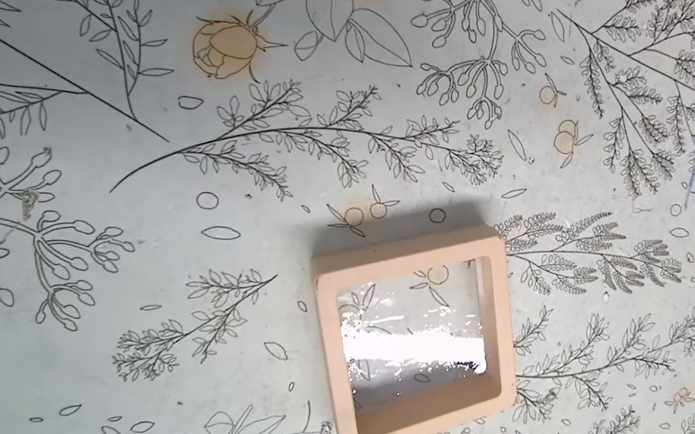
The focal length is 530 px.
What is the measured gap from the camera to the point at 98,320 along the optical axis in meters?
0.21

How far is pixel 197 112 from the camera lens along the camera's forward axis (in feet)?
0.64

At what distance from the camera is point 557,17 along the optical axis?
0.648ft

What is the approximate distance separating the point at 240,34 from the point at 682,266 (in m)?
0.21

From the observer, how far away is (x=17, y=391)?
0.21 meters

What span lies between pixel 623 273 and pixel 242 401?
167 millimetres

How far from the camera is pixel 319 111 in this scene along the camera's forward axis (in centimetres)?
19.8

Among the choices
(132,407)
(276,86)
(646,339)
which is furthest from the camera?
(646,339)

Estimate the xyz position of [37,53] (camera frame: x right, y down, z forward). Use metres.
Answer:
(-0.086, -0.046, 0.188)

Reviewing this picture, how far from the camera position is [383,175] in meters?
0.21

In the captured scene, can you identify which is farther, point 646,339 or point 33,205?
point 646,339

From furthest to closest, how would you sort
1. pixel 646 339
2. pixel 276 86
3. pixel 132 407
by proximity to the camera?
pixel 646 339 > pixel 132 407 > pixel 276 86

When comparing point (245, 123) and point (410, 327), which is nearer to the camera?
point (245, 123)

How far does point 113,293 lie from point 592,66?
19.2 centimetres

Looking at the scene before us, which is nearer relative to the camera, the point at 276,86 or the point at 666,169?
the point at 276,86

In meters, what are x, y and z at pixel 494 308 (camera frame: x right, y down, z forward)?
(0.058, 0.034, 0.205)

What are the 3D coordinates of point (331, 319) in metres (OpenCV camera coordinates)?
(-0.003, 0.033, 0.197)

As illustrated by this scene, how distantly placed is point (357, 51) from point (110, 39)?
0.07 metres

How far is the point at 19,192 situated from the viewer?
19.7cm

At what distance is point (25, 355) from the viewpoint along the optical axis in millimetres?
209

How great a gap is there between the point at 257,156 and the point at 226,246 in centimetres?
3.1

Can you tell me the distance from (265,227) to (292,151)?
0.03m

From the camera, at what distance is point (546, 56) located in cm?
20.0
